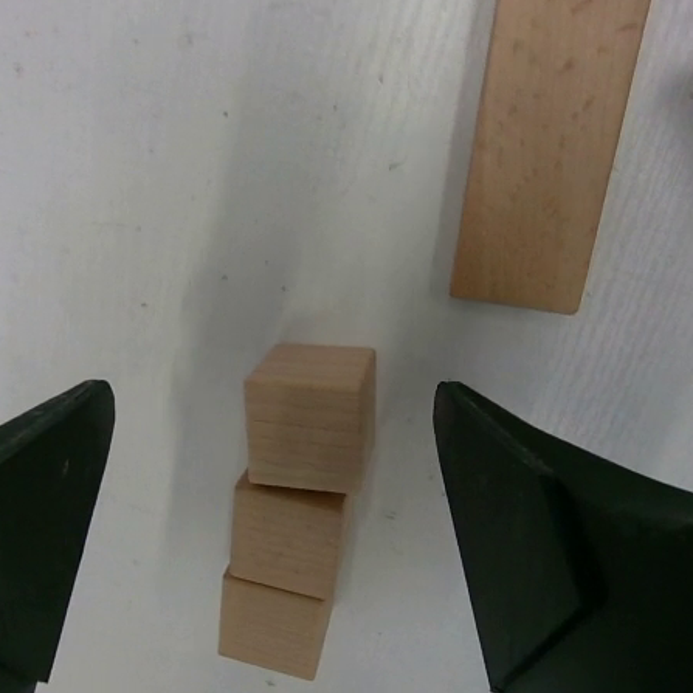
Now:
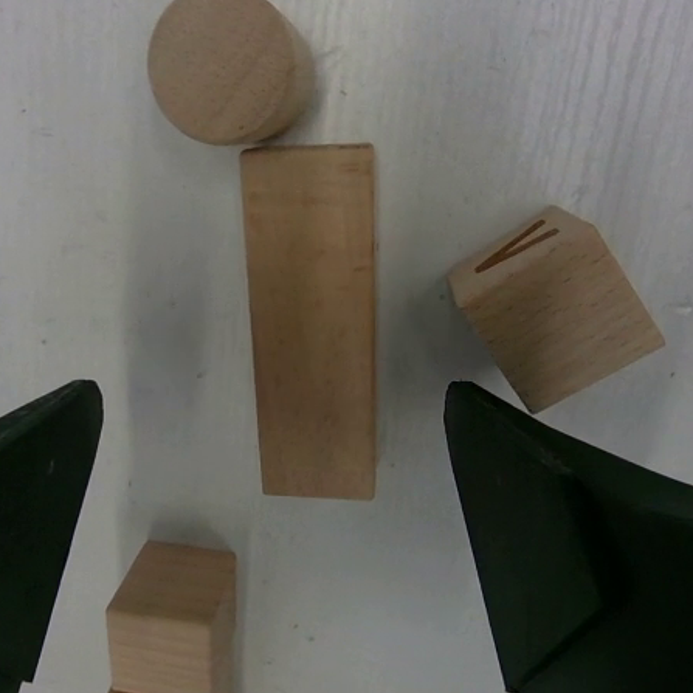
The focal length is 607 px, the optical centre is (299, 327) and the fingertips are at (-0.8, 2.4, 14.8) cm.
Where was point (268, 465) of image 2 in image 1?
[466, 258]
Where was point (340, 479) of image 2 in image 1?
[544, 286]
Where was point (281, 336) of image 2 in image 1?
[514, 105]
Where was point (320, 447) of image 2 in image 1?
[530, 242]
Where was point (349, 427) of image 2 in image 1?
[569, 220]
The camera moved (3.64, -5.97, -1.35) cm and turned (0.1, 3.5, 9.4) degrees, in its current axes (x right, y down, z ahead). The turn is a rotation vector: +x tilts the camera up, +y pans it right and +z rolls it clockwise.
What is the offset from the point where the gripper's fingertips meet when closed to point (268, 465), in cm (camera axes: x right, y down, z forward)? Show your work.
In image 1: (466, 258)
Lens distortion: small
Without the rotation = (466, 258) rotated by (-0.1, -3.5, -9.4) degrees = (414, 237)
Disparity in y = 237 − 465 = -228 px
Pixels from centre = 237 − 327 = -90 px
Depth = (focal length × move down − pixels from centre × move ahead) ÷ disparity = (607 × (-5.97) − (-90) × (-1.35)) ÷ (-228) = (-3623.79 − 121.5) ÷ (-228) = -3745.29 ÷ (-228) = 16.4 cm
Right of the camera = (x − centre x) × depth ÷ focal length = (268 − 299) × 16.4 ÷ 607 = -0.8 cm
Down from the camera = (y − centre y) × depth ÷ focal length = (465 − 327) × 16.4 ÷ 607 = 3.7 cm
Offset = (right, down, depth) − fingertips = (-0.8, 3.7, 16.4) − (-0.8, 2.4, 14.8) = (0.0, 1.3, 1.6) cm
Between the fingers? no
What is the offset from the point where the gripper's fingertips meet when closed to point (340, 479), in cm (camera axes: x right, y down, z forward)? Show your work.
In image 1: (544, 286)
Lens distortion: small
Without the rotation = (544, 286) rotated by (-0.1, -3.5, -9.4) degrees = (492, 252)
Disparity in y = 252 − 479 = -227 px
Pixels from centre = 252 − 327 = -75 px
Depth = (focal length × move down − pixels from centre × move ahead) ÷ disparity = (607 × (-5.97) − (-75) × (-1.35)) ÷ (-227) = (-3623.79 − 101.25) ÷ (-227) = -3725.04 ÷ (-227) = 16.4 cm
Right of the camera = (x − centre x) × depth ÷ focal length = (340 − 299) × 16.4 ÷ 607 = 1.1 cm
Down from the camera = (y − centre y) × depth ÷ focal length = (479 − 327) × 16.4 ÷ 607 = 4.1 cm
Offset = (right, down, depth) − fingertips = (1.1, 4.1, 16.4) − (-0.8, 2.4, 14.8) = (1.9, 1.7, 1.6) cm
Between the fingers? no
